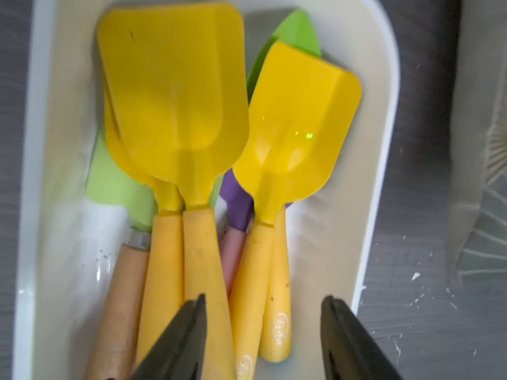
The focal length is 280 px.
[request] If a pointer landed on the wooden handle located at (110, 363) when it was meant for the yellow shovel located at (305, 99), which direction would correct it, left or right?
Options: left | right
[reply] right
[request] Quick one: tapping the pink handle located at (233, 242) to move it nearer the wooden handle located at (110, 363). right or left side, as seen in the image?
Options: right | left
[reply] right
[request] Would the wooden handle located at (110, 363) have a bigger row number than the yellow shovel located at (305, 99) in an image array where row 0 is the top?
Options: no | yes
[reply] yes
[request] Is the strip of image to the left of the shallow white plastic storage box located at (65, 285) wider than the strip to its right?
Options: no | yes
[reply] no
